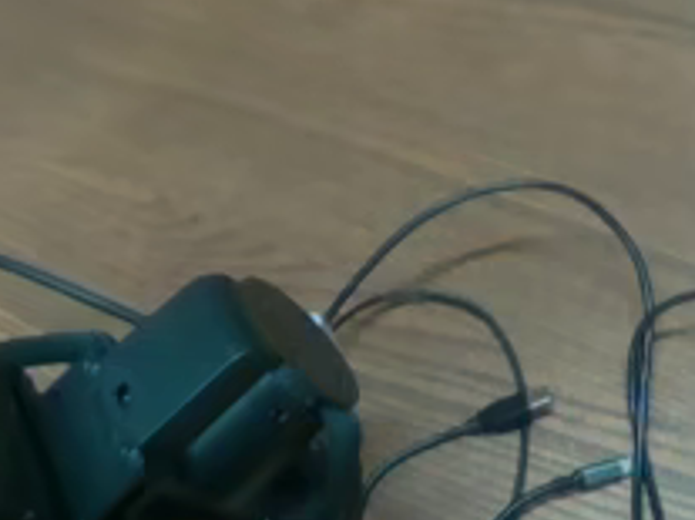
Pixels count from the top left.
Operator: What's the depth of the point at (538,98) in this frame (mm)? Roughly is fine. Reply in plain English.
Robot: Estimated at 713mm.
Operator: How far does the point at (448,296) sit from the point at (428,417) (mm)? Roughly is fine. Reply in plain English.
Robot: It's about 78mm.
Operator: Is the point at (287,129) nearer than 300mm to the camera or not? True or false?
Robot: false
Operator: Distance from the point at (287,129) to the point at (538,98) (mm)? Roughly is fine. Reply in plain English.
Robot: I get 169mm.
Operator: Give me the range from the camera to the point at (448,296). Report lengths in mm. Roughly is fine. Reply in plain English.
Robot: Approximately 644mm.
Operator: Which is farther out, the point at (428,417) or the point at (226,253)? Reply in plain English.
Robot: I think the point at (226,253).
